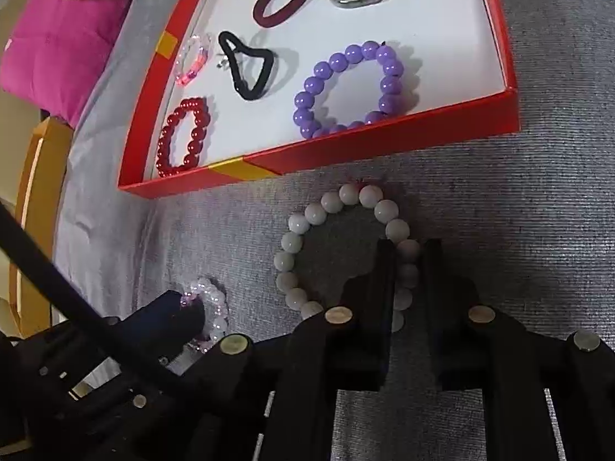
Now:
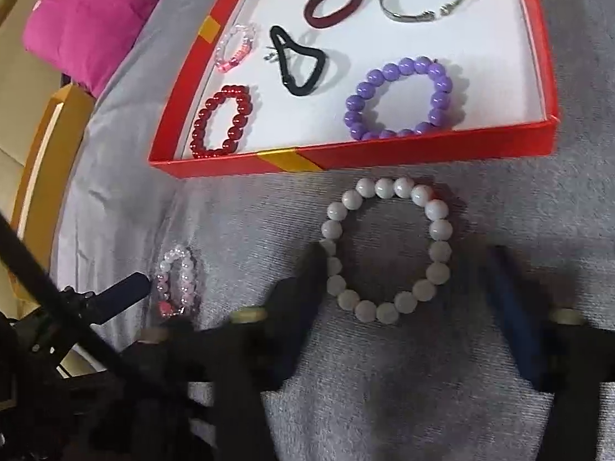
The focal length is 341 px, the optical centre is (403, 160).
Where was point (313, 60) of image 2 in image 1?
[261, 60]
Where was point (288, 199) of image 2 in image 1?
[250, 210]
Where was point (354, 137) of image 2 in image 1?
[304, 136]
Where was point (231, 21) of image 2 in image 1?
[189, 33]
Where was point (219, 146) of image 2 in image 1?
[181, 162]
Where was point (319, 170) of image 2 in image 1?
[276, 176]
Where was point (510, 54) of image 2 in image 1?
[465, 26]
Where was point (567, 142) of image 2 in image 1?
[537, 115]
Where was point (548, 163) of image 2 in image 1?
[516, 141]
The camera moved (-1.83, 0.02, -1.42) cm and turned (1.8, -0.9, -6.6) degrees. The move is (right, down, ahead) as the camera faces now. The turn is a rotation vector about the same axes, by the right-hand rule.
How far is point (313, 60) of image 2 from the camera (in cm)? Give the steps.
Match in image 1: (261, 60)
Lens distortion: too large to triangulate
Depth by eye ≈ 21.6 cm
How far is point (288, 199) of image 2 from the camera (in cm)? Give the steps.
Match in image 1: (250, 210)
Lens distortion: too large to triangulate
Depth by eye ≈ 17.9 cm
